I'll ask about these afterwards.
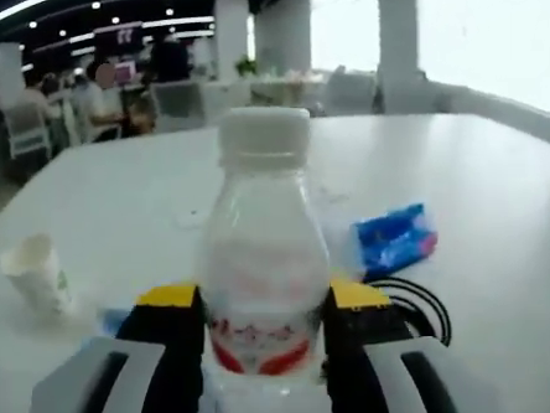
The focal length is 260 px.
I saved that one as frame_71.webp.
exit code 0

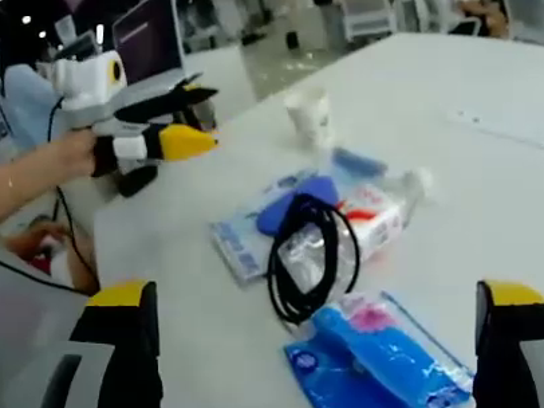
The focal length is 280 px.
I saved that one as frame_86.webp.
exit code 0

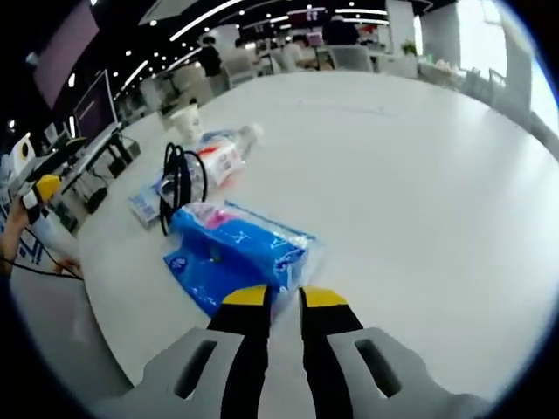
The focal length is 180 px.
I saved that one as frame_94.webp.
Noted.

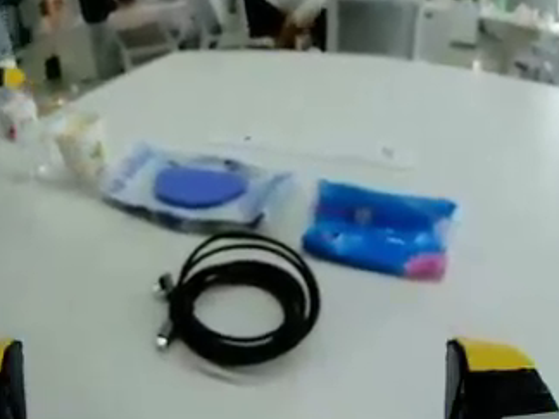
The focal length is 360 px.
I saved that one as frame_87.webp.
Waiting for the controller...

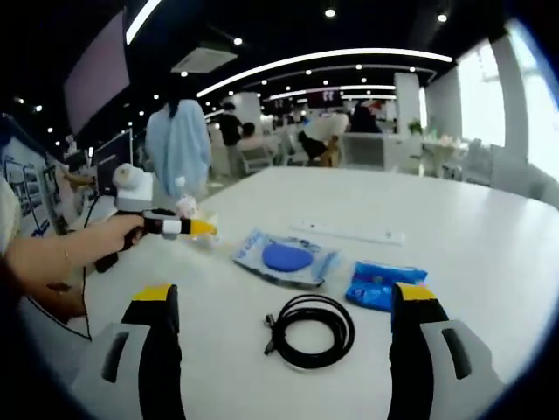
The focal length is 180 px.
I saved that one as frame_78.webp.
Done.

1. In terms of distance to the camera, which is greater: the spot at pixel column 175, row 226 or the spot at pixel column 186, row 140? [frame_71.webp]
The spot at pixel column 186, row 140.
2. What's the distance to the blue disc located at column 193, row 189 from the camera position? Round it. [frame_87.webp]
0.4 metres.
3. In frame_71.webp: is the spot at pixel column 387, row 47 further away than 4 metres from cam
No.
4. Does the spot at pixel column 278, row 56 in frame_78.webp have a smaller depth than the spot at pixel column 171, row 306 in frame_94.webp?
No.
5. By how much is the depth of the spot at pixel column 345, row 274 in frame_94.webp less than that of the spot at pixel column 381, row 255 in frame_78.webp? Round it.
0.2 metres.
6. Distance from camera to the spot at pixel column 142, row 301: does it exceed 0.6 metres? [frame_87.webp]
No.
